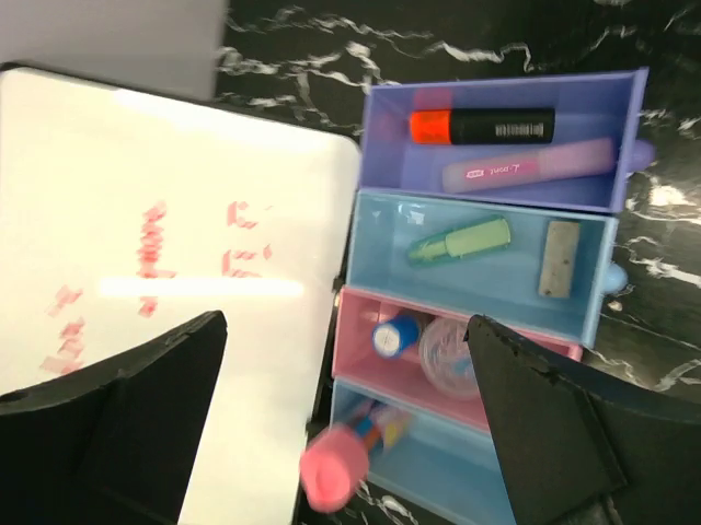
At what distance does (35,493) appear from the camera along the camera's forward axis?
0.063 meters

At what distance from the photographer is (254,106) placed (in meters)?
0.454

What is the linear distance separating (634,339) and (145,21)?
19.65 inches

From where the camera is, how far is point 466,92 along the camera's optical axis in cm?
28.4

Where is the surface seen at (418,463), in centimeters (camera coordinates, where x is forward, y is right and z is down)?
(35.4, 5.6, 16.4)

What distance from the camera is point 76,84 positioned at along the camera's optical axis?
328 mm

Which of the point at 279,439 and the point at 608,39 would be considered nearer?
the point at 608,39

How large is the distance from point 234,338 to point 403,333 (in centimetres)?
16.3

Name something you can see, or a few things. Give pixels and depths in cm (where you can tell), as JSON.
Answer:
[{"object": "whiteboard", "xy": [164, 220], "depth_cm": 36.0}, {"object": "small pink bar", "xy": [526, 166], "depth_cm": 30.0}, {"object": "clear round pot", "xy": [449, 354]}, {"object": "green stick", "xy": [460, 240], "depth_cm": 33.5}, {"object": "small pale block", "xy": [559, 258], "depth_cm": 30.3}, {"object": "pink-capped cylinder", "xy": [335, 468], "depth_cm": 27.9}]

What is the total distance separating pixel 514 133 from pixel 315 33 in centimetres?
22.1

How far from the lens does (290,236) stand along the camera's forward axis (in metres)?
0.374

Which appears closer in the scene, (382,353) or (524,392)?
(524,392)

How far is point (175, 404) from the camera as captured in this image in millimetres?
108

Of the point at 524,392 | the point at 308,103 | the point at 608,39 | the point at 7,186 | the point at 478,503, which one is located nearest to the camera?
the point at 524,392

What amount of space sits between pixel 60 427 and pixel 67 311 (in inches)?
14.26

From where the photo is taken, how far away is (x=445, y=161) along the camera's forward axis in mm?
347

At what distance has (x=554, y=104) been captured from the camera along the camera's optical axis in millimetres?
285

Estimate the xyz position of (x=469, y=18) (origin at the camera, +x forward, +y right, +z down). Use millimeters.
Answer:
(332, 92, -195)
